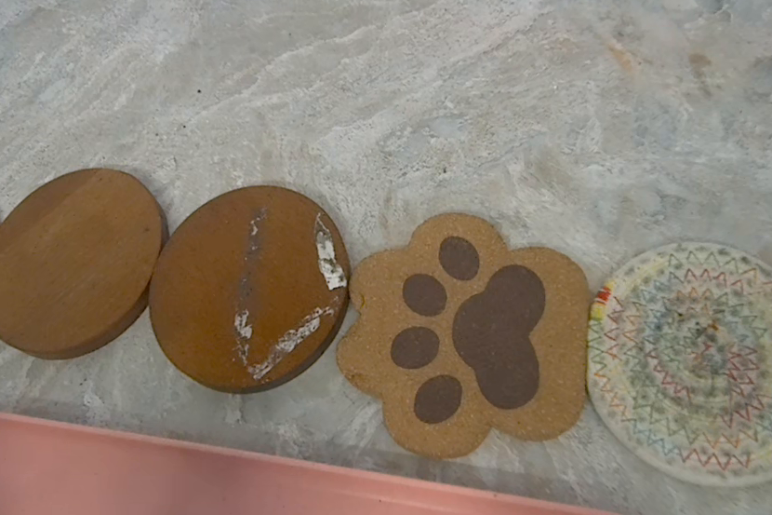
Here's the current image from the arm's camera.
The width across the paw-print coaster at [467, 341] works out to 11.8 centimetres.
